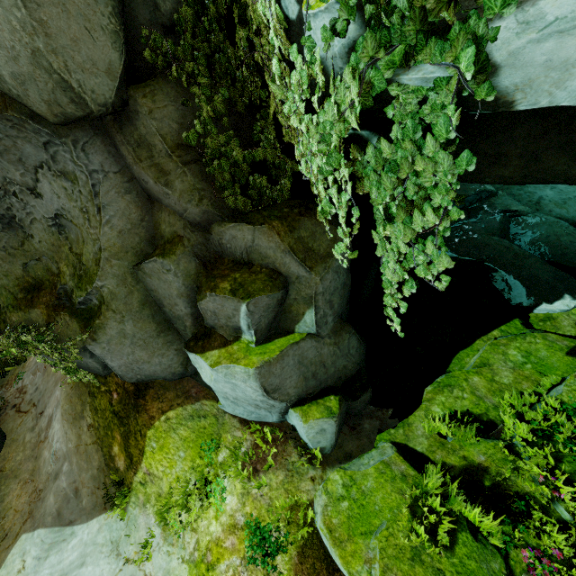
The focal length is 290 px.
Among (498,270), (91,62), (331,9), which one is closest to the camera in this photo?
(331,9)

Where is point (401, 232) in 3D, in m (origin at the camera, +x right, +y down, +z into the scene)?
(1.25, -0.61, 3.17)

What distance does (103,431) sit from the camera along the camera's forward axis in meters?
7.31

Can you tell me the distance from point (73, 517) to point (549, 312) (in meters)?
14.2

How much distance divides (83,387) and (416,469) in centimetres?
805

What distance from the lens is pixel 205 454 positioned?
6.74 metres

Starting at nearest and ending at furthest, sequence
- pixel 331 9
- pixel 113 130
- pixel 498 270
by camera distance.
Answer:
1. pixel 331 9
2. pixel 113 130
3. pixel 498 270

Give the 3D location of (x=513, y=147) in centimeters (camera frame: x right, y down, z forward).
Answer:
(247, -154, 316)

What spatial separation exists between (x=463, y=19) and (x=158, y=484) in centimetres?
918

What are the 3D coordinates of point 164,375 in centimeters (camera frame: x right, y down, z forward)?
(-300, 213, 698)

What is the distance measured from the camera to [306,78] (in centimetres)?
307

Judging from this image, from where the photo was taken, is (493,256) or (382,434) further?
(493,256)

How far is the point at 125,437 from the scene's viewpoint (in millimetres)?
7027

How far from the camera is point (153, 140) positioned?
16.6 ft

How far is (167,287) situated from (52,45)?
153 inches

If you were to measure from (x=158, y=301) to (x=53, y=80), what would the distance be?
3.93m

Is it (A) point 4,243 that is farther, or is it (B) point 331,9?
(A) point 4,243

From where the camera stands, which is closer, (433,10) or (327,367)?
(433,10)

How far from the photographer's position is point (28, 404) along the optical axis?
992 centimetres

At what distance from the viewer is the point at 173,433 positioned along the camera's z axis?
22.3ft

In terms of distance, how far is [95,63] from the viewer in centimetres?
426

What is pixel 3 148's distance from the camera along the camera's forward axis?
528 cm

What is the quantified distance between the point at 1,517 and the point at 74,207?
8.76m
